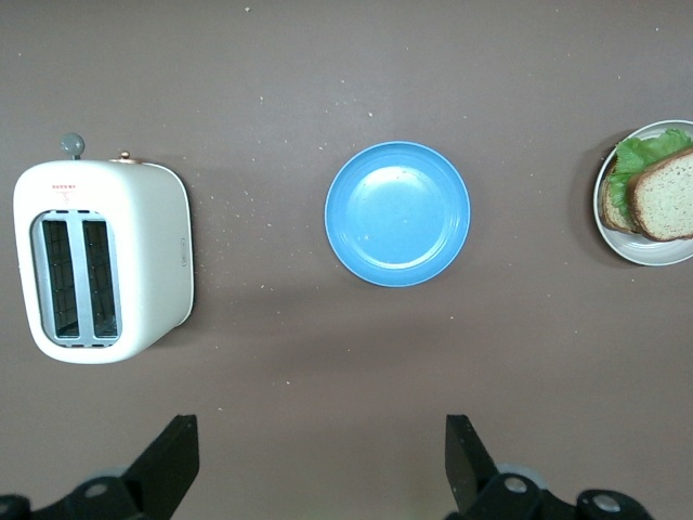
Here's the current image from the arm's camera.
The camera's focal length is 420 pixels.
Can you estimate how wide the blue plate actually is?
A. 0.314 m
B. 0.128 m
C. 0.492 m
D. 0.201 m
D

